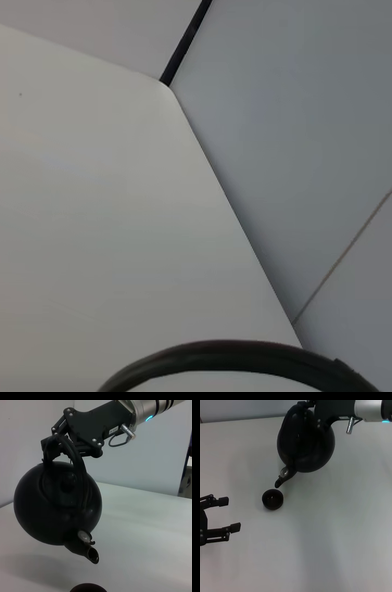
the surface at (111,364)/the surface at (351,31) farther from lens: The surface at (351,31).
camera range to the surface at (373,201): 52.3 centimeters.
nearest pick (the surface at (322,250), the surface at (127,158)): The surface at (322,250).
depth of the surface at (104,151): 64.0 centimeters.
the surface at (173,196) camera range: 63.5 centimeters.
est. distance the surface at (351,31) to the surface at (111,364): 35.5 centimeters.
